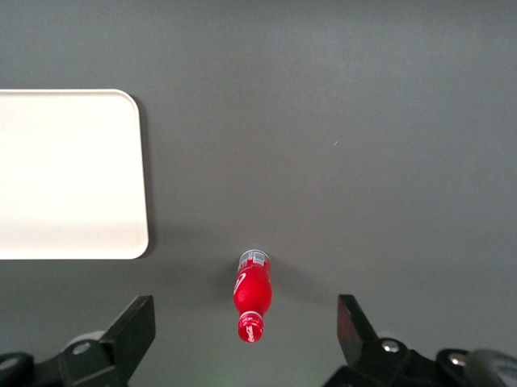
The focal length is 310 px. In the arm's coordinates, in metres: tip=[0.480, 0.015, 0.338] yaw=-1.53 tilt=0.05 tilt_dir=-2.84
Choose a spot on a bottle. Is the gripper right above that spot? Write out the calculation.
Bottle: at (252, 290)
Spot straight below the gripper: (254, 187)
Offset right in the image ≈ -0.004 m
Offset up in the image ≈ -0.114 m
Image right, in the arm's axes = (cos(yaw), sin(yaw)) = (cos(-1.53), sin(-1.53)) = (0.041, -0.999)
Image up, in the arm's axes = (-sin(yaw), cos(yaw)) = (0.999, 0.041)
Move = offset right × image right + offset up × image up = -0.004 × (0.041, -0.999) + (-0.114) × (0.999, 0.041) = (-0.114, -0.001) m
Goal = tip + move = (0.480, 0.015) + (-0.114, -0.001) = (0.366, 0.014) m
Length of the move = √((-0.114)² + (-0.001)²) = 0.114 m
Lined up (within 0.02 m)? 0.114 ≥ 0.02, so no
